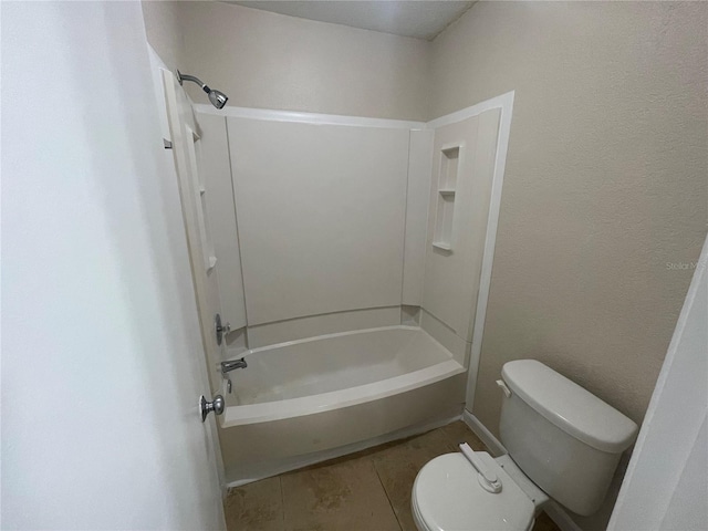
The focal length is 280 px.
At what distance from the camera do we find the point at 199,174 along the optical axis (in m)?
1.52

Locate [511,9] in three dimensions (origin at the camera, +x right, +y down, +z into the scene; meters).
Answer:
(0.75, -1.22, 1.32)

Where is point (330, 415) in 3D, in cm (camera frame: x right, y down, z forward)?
(-12, 78, 144)

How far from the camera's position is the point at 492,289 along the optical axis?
5.09ft

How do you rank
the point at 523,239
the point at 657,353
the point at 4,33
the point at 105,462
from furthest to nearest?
1. the point at 523,239
2. the point at 657,353
3. the point at 105,462
4. the point at 4,33

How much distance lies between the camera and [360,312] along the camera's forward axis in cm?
223

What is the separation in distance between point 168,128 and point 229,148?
777mm

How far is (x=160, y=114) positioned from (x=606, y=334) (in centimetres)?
173

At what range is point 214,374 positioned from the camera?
1.30 m

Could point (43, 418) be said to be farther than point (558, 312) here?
No

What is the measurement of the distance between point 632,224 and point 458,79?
1287 millimetres

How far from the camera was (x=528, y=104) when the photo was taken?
1271 mm

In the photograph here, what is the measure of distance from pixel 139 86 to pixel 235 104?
4.50 feet

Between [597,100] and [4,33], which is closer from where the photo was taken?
[4,33]

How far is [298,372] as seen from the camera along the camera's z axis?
6.86 ft

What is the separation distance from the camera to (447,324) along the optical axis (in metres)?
1.92

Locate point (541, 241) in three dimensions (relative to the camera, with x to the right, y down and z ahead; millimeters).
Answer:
(854, -108, 1262)

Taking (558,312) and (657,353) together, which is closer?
(657,353)

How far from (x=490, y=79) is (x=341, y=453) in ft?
7.29

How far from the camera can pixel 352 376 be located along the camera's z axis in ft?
7.14

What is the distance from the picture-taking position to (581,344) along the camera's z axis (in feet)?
3.70

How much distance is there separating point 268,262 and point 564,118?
5.73 ft

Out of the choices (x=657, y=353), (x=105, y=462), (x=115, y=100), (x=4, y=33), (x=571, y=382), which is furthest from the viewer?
(x=571, y=382)
